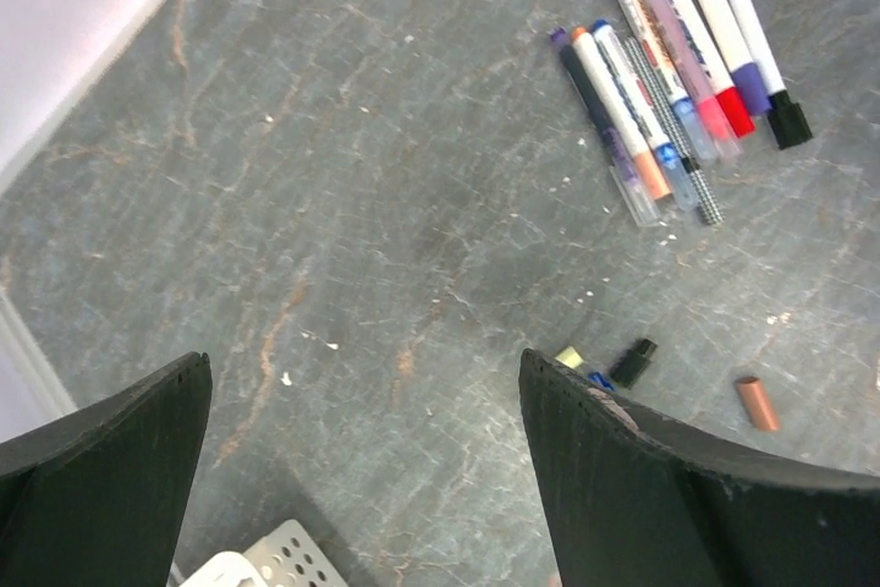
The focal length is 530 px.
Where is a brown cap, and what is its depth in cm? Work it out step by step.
Position in the image: (752, 390)
Edges: (745, 378), (770, 431)
Size in pixels = √((770 - 745)² + (431 - 378)²) = 59 px
Real size ≈ 3.3 cm
Distance = focal length · real size / size in pixels = 530 · 3.3 / 59 = 29.6 cm
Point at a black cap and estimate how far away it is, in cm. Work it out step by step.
Position in the image: (787, 121)
Edges: (777, 94), (797, 145)
Size in pixels = √((797 - 777)² + (145 - 94)²) = 55 px
Real size ≈ 3.3 cm
Distance = focal length · real size / size in pixels = 530 · 3.3 / 55 = 31.8 cm
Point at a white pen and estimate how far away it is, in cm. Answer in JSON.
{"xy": [583, 43], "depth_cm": 33.9}
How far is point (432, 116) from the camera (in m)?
0.379
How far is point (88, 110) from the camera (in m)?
0.471
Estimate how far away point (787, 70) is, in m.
0.315
